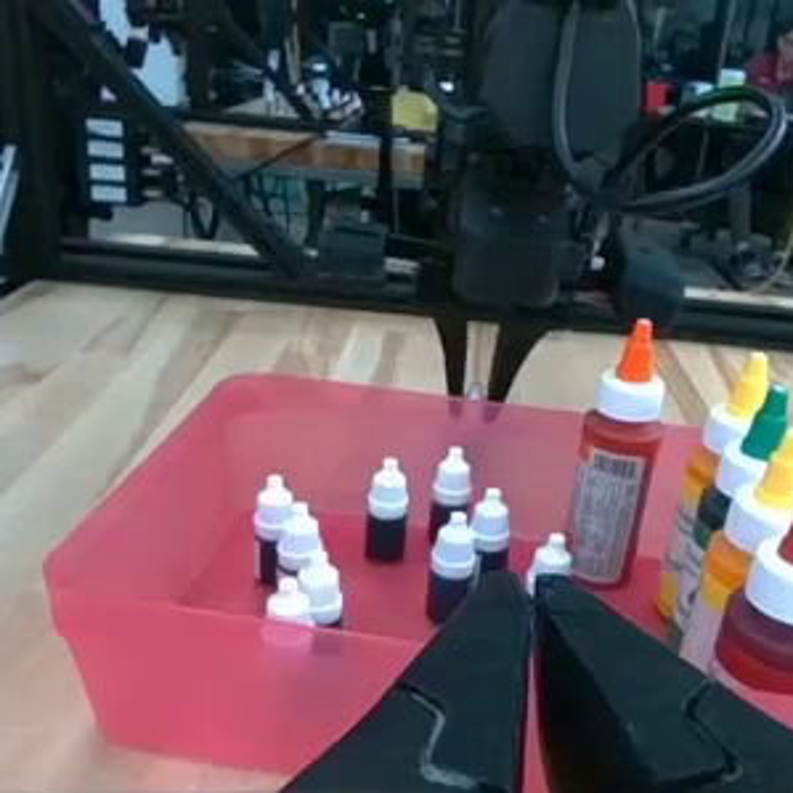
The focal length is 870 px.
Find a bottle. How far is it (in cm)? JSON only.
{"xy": [621, 425], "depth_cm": 35.5}
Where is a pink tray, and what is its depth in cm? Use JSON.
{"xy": [221, 693], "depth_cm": 26.2}
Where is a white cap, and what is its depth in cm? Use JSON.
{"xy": [388, 502], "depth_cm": 37.8}
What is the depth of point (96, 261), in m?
0.750
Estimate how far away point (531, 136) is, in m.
0.336
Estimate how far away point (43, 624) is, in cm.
33.8
